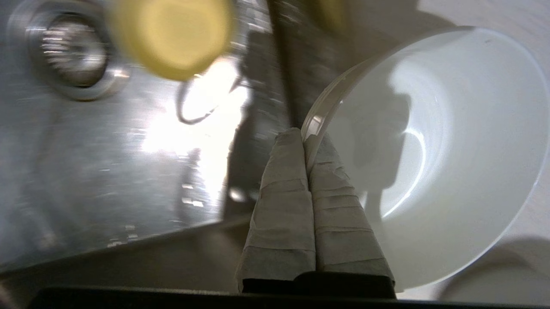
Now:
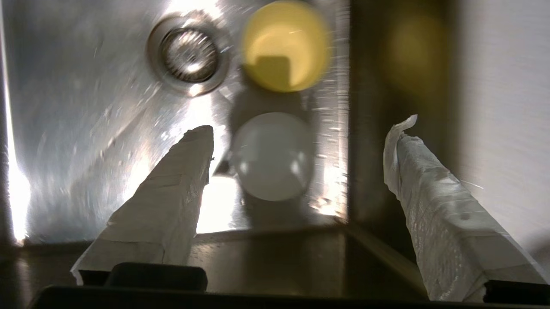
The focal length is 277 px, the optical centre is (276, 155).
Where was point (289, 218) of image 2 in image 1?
[239, 203]
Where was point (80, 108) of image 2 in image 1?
out of view
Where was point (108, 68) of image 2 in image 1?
out of view
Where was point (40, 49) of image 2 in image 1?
out of view
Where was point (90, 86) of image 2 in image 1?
out of view
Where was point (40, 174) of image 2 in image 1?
out of view
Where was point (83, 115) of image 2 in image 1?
out of view
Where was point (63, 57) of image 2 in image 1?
out of view
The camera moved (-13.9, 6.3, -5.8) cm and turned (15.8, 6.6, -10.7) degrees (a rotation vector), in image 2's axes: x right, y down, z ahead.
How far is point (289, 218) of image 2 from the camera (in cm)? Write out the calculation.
In image 1: (239, 203)
Lens distortion: small
Corrected for the turn = (239, 203) rotated by (-15.8, -6.6, 10.7) degrees = (184, 278)
Parallax in x = 184 − 289 = -105 px
Pixels from centre = 184 − 276 = -92 px
Depth = (focal length × move right − pixels from centre × move ahead) ÷ parallax = (277 × (-13.9) − (-92) × (-5.8)) ÷ (-105) = (-3850.3 − 533.6) ÷ (-105) = -4383.9 ÷ (-105) = 41.8 cm
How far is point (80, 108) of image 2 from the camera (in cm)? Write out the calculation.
In image 1: out of view, so can't triangulate
Depth ≈ 36.7 cm
